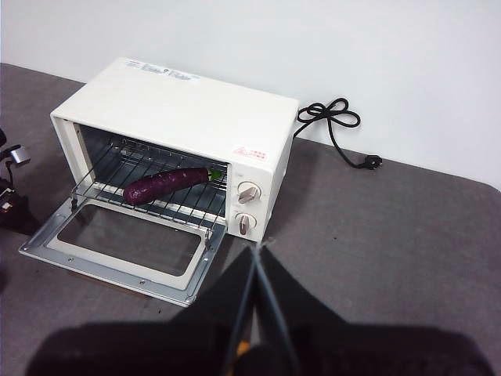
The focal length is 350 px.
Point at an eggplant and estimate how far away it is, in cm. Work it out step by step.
Position in the image: (143, 191)
Opposite edges: (124, 197), (207, 168)
Size in the image = √((207 − 124)² + (197 − 168)²) = 88 px
Actual size ≈ 15.0 cm
Distance = focal length × actual size ÷ size in the image = 350 × 15.0 ÷ 88 = 59.7 cm
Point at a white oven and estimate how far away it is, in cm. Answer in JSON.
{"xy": [145, 119], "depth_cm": 56.2}
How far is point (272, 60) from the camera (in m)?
0.794
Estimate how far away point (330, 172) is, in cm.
82.7
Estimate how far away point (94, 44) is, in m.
0.887
